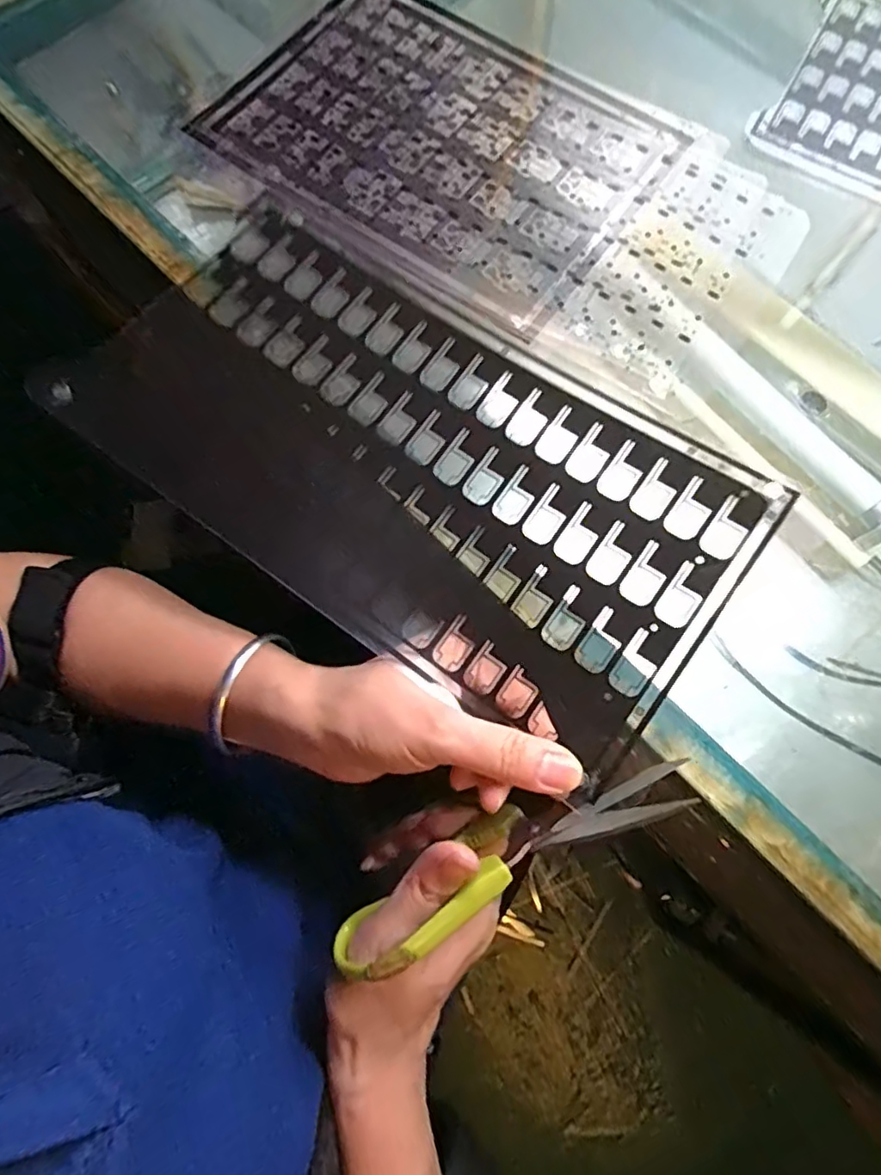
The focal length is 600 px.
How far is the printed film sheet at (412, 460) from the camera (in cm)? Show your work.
Edges: (48, 367), (665, 702)
Real span: about 32.0 cm
Span in pixels = sqrt((665 - 48)^2 + (702 - 367)^2) = 702 px
Distance = focal length * real span / span in pixels = 600 * 32.0 / 702 = 27.4 cm
